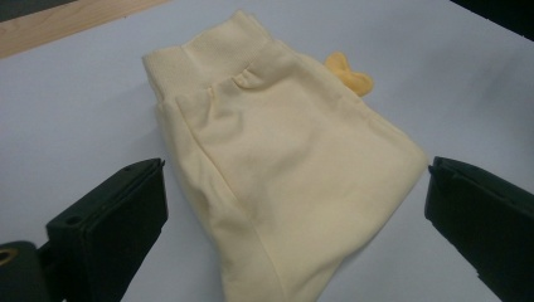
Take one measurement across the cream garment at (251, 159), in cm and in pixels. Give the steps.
True size ≈ 17.9 cm
Edge pixels: (143, 62), (353, 251)
Size in pixels = √((353 − 143)² + (251 − 62)²) = 283 px
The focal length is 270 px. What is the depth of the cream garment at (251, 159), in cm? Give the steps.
Depth = focal length × true size / size in pixels = 270 × 17.9 / 283 = 17.1 cm
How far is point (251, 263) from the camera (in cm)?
14.4
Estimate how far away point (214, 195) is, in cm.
15.3
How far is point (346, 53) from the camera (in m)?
0.311
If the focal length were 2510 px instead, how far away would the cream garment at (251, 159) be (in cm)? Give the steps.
Depth = focal length × true size / size in pixels = 2510 × 17.9 / 283 = 158.8 cm
